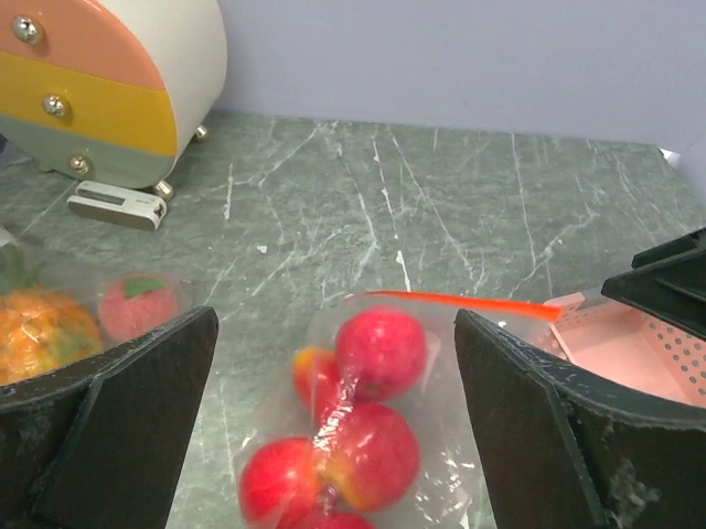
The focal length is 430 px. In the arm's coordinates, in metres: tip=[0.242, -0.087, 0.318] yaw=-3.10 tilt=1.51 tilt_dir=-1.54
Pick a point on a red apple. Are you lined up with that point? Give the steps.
Red apple: at (280, 485)
Spot straight below the gripper: (297, 457)
Error right in the image ≈ -0.010 m
Error up in the image ≈ -0.019 m
Image right, in the arm's axes = (cos(yaw), sin(yaw)) = (cos(-3.10), sin(-3.10)) = (-0.999, -0.042)
Image up, in the arm's axes = (-sin(yaw), cos(yaw)) = (0.042, -0.999)
Move = error right × image right + error up × image up = -0.010 × (-0.999, -0.042) + (-0.019) × (0.042, -0.999) = (0.009, 0.019) m
Goal = tip + move = (0.242, -0.087) + (0.009, 0.019) = (0.251, -0.068) m
Distance to move = √(0.009² + 0.019²) = 0.021 m
Lined up (within 0.02 m)? 0.021 ≥ 0.02, so no
